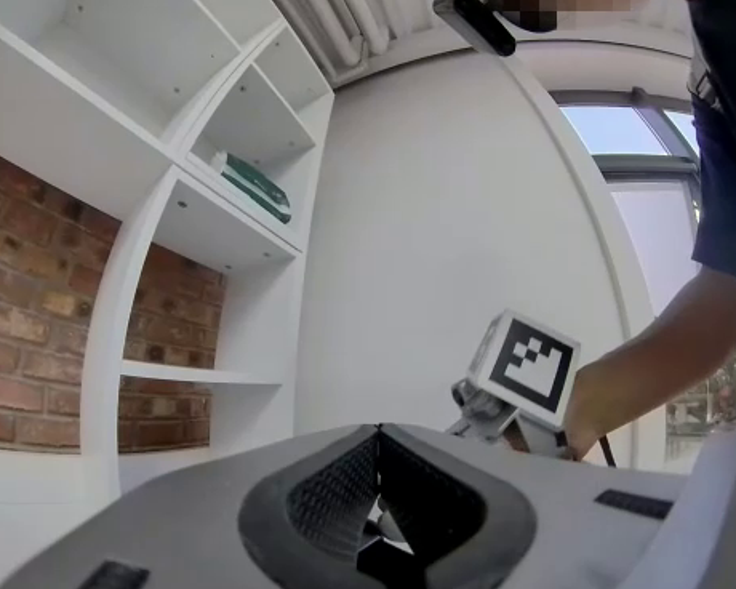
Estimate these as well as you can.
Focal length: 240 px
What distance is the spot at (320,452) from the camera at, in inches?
~3.0 in.
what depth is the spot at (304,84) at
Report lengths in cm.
~68.2 cm.
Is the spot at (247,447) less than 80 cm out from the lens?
Yes.
